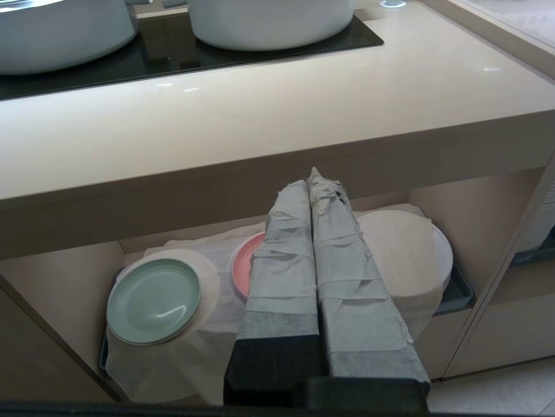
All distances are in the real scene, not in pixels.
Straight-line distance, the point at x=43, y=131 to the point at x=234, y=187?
~11.4 inches.
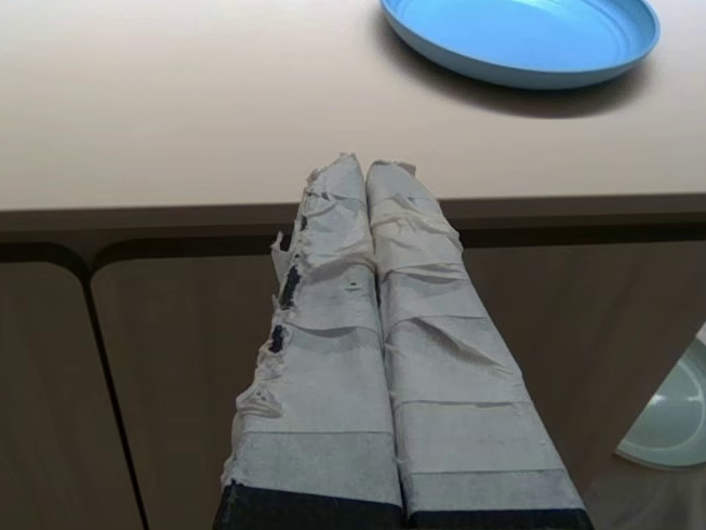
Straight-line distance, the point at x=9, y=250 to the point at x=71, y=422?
~6.4 inches.
